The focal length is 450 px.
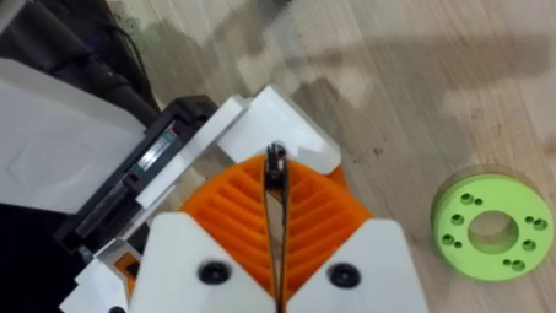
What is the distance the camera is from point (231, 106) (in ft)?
0.69

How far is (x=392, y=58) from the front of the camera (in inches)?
14.53

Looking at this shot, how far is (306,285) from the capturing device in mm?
112

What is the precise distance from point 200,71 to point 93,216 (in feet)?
0.67

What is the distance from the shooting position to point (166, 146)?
0.22 meters

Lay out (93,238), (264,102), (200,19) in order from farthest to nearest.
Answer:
1. (200,19)
2. (93,238)
3. (264,102)

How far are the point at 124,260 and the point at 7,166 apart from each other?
0.10 metres

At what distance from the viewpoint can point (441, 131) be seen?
0.38 metres

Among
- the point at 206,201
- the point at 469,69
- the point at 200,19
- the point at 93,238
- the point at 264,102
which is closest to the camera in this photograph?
the point at 206,201

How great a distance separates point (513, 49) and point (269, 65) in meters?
0.19

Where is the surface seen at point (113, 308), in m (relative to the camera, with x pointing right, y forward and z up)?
(-0.091, 0.247, -0.085)

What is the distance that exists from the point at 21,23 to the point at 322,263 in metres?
0.20

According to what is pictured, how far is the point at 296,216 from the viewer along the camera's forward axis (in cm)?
14.4

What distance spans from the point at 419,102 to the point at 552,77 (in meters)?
0.10

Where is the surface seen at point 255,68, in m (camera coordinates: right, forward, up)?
(-0.020, 0.394, 0.078)

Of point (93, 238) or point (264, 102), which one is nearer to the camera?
point (264, 102)

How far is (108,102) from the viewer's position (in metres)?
0.24

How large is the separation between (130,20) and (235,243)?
0.34 m

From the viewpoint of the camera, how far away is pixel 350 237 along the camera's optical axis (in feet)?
0.43

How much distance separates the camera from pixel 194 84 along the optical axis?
409 millimetres

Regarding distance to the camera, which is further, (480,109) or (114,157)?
(480,109)

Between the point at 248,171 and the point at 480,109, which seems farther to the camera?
the point at 480,109

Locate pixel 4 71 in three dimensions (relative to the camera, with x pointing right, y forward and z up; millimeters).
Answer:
(-104, 168, 32)
